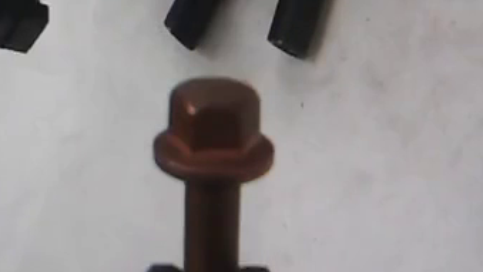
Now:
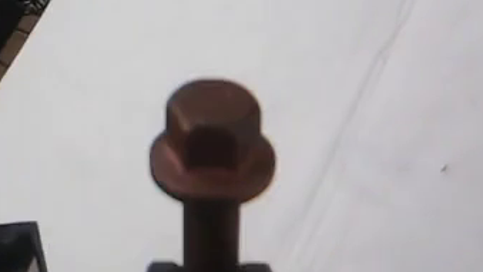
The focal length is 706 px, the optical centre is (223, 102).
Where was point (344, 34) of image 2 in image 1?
out of view
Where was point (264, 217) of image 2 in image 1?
out of view
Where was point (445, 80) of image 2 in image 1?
out of view
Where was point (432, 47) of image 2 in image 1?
out of view
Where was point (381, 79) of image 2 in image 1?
out of view
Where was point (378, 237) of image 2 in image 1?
out of view
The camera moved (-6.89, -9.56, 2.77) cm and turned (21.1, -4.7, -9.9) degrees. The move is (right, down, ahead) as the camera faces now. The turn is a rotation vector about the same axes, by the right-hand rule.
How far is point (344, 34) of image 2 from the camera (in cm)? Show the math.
In image 1: out of view, so can't triangulate
Estimated depth ~ 41.9 cm
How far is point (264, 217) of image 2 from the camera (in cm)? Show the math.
In image 1: out of view, so can't triangulate
Estimated depth ~ 38.2 cm
